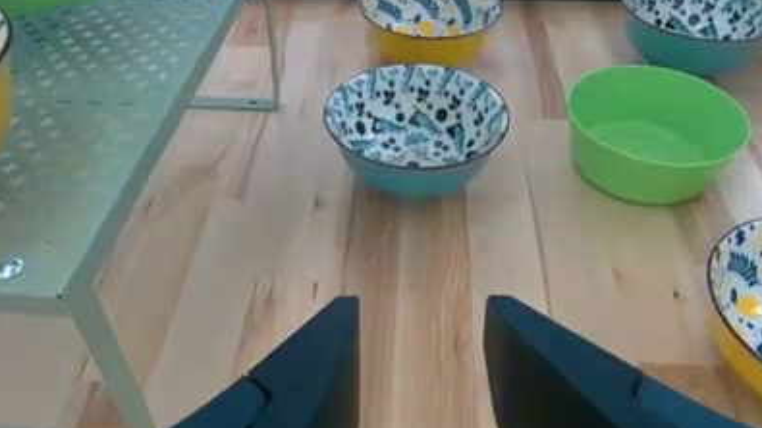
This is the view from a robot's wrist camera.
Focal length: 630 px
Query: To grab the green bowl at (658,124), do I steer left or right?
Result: Right
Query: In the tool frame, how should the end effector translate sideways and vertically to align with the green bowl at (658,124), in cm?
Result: Right by 20.8 centimetres, then down by 3.7 centimetres
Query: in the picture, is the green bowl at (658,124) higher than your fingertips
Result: Yes
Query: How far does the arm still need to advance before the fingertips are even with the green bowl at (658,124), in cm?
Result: Approximately 37.2 centimetres
